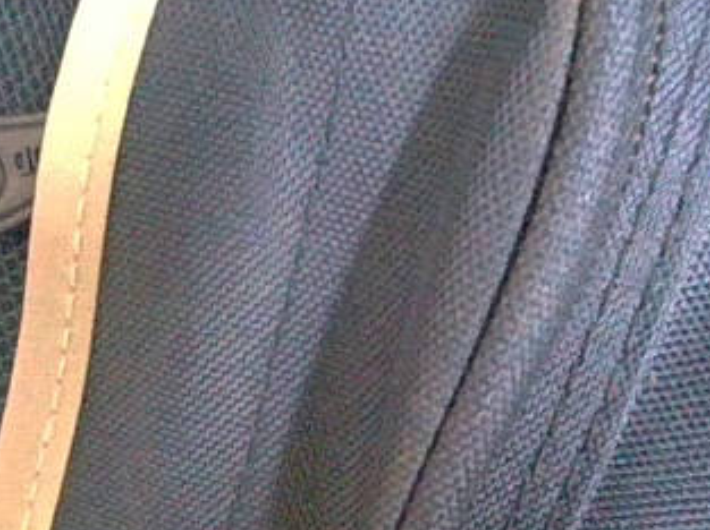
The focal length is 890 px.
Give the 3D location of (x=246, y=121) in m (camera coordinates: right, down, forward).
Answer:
(-0.012, -0.016, 0.098)

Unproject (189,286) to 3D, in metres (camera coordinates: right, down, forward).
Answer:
(-0.019, 0.003, 0.099)

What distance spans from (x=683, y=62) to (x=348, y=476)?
5.4 centimetres

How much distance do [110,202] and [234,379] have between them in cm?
2.6

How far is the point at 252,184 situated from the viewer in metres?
0.097

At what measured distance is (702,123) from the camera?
3.49 inches

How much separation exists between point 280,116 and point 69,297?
3.4 cm

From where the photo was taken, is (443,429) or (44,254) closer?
(443,429)

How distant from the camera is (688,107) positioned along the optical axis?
87 millimetres

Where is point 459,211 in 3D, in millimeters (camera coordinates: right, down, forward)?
(10, -5, 85)

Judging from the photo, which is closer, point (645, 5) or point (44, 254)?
point (645, 5)

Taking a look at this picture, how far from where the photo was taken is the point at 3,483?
108 mm

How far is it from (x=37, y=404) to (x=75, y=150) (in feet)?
0.102

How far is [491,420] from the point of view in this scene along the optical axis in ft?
0.271

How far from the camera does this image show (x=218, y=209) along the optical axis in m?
0.098

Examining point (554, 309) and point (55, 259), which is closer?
point (554, 309)

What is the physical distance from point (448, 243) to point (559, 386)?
0.060 ft

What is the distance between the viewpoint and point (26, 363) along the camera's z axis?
4.21 inches

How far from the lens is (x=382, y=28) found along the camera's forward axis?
9.3 centimetres

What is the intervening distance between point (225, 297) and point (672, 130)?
1.96 inches

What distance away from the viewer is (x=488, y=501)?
87 millimetres
